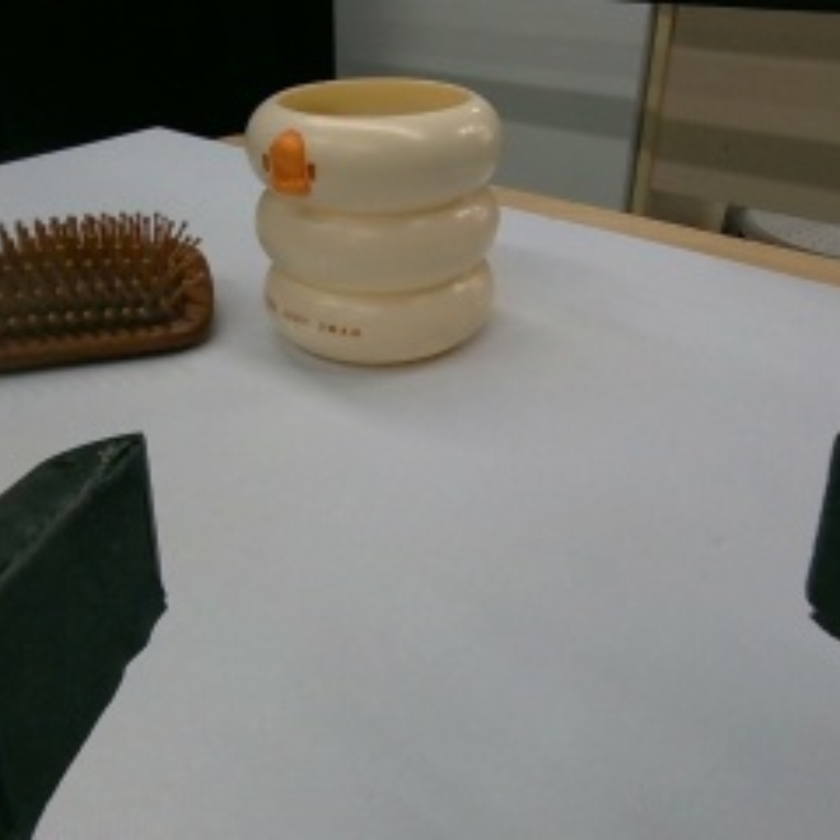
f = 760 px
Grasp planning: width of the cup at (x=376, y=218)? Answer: 3.9 inches
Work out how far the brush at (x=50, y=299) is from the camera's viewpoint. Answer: 12.5 inches
